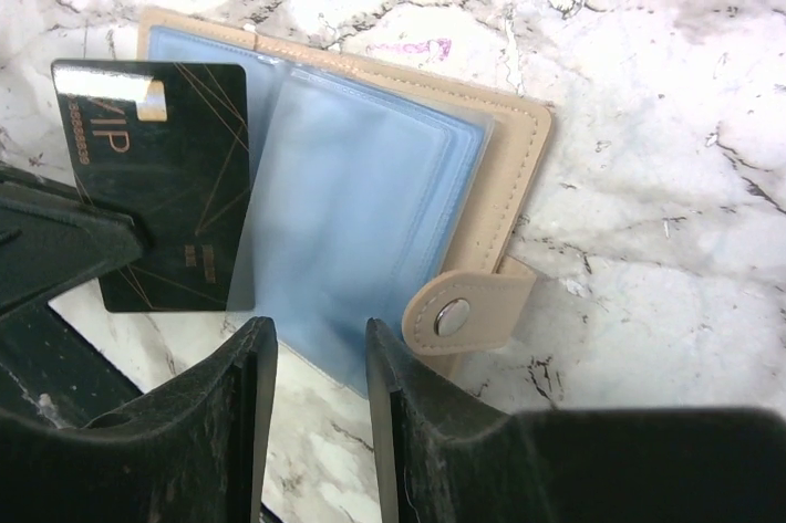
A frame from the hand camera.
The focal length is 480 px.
I need to move sideways to line up with the open card holder at x=517, y=144, and the move is 2.2 in to the right.
The lateral move that lines the hand up with the black credit card at x=163, y=182 is 1.9 in to the left.
The open card holder at x=517, y=144 lies ahead of the gripper tips, along the gripper axis, by 1.1 in.
Along where the gripper points, the separation between its tips and the black credit card at x=163, y=182 is 1.4 in.
